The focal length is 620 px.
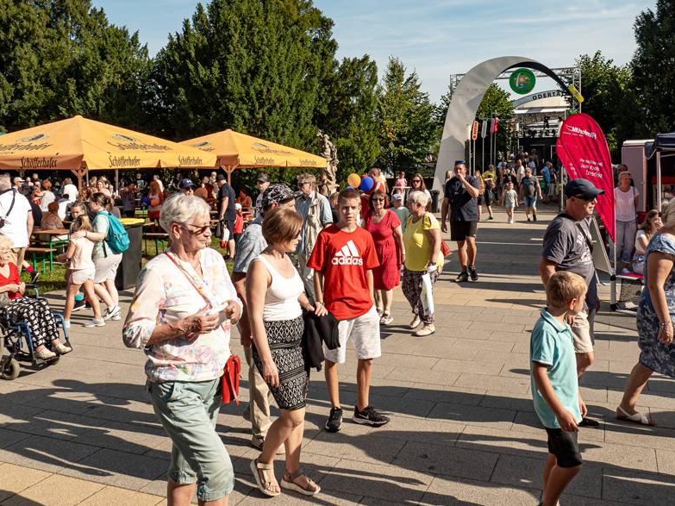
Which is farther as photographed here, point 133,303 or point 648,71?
point 648,71

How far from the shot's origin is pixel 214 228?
18670 mm

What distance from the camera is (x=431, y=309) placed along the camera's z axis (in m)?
7.20

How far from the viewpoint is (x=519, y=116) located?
45.6 meters

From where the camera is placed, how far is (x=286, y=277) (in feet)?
11.7

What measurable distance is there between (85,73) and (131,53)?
5.55 m

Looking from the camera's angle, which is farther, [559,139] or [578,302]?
[559,139]

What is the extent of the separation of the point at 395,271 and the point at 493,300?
2.57 m

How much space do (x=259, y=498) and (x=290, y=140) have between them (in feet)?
91.6

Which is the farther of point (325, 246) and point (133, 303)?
point (325, 246)

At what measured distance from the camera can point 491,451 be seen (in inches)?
163

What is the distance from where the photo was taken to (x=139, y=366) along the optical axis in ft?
20.3

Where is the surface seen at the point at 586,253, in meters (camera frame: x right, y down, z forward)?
(1.83, 0.00, 4.51)

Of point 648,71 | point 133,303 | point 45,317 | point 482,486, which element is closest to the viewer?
point 133,303

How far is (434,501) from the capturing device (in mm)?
3508

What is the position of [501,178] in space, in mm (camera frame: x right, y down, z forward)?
(8281, -3792, 31129)

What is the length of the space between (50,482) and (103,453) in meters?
0.43

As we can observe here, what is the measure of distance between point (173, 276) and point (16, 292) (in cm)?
434

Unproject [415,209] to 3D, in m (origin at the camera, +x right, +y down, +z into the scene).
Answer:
(0.92, -0.52, 7.25)

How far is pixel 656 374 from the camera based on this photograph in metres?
5.64

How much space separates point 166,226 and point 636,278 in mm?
6991

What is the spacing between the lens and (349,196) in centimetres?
473

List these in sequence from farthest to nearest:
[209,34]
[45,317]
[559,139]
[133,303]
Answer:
[209,34] → [559,139] → [45,317] → [133,303]
